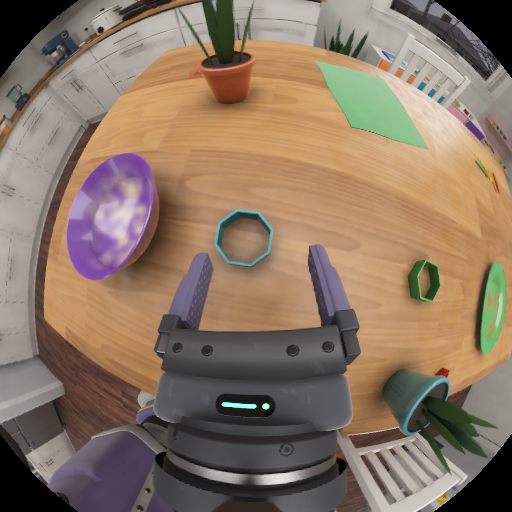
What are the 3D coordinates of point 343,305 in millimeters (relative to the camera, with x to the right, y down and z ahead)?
(42, 24, 81)

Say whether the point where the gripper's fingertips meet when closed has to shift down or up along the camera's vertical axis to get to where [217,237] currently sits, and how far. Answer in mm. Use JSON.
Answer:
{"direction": "up", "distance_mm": 20}

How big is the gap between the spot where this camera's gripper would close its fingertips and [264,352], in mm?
77

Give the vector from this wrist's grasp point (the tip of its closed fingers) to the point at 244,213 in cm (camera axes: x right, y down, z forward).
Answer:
(-1.4, -4.5, 6.1)

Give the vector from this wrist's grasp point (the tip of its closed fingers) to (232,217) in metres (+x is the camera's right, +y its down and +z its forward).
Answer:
(-0.027, -0.042, 0.063)

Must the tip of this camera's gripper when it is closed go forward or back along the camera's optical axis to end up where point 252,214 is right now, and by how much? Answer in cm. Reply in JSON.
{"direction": "forward", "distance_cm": 6.1}

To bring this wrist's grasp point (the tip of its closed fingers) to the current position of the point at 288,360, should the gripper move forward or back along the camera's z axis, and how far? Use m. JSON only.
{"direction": "back", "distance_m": 0.073}

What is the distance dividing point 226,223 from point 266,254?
0.183 feet

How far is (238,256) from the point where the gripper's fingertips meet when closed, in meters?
0.075

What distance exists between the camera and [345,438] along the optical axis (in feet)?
1.270

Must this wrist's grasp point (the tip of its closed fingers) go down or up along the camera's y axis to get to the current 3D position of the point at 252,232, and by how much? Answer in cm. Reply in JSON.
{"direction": "up", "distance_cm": 2.7}

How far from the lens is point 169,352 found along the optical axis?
62 mm

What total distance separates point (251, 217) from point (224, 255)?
5.2 cm

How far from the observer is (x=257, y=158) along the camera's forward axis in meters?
0.218

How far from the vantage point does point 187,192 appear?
21.4 centimetres

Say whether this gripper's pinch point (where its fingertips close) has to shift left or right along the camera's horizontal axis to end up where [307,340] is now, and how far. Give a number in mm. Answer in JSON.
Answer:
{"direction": "right", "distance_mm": 17}

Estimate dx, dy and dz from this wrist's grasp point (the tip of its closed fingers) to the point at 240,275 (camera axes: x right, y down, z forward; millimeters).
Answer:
(-18, 20, 69)

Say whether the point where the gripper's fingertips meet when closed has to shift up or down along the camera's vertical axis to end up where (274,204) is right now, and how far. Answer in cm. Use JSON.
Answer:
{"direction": "up", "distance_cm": 6.0}

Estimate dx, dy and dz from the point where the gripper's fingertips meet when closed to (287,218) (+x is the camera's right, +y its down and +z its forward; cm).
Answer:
(3.4, -4.3, 7.6)

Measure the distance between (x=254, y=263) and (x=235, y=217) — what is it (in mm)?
56
